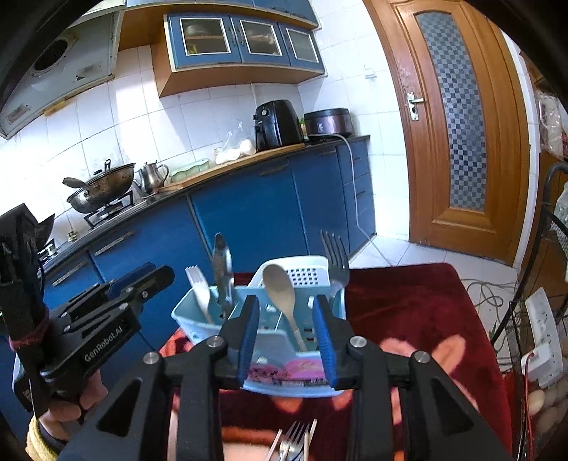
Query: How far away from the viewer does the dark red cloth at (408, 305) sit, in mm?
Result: 321 millimetres.
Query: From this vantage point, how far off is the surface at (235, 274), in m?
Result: 0.55 metres.
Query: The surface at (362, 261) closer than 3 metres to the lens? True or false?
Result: True.
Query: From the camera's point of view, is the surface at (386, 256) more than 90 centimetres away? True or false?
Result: True.
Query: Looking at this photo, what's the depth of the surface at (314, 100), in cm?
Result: 143 centimetres.
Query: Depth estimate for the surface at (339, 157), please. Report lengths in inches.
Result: 45 inches.
